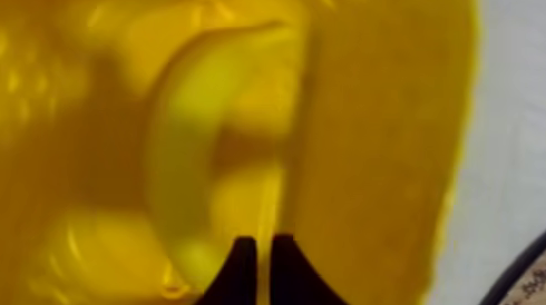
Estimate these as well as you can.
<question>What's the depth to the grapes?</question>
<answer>No grapes in view, so I can't say.</answer>
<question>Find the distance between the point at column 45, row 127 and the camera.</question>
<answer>About 197mm from the camera.</answer>
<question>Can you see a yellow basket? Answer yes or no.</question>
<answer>yes</answer>
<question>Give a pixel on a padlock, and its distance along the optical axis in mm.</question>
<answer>This photo doesn't show any padlock.</answer>
